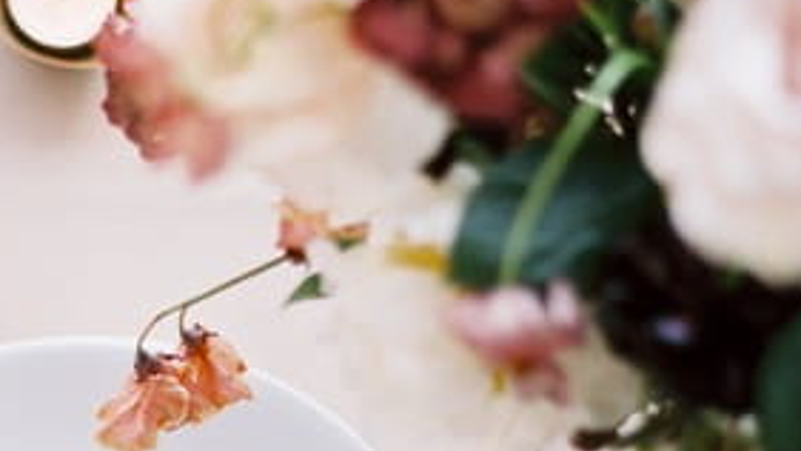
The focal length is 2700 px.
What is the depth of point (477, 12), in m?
0.635
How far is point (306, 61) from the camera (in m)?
0.643
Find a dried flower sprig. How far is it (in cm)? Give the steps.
Position in the image: (178, 375)
Edge pixels: (112, 449), (283, 252)
Apparent span = sqrt((283 - 112)**2 + (449 - 252)**2) = 261 px
True span ~ 8.2 cm
Distance = focal length * true span / apparent span = 2700 * 8.2 / 261 = 84.8 cm
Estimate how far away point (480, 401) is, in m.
0.678
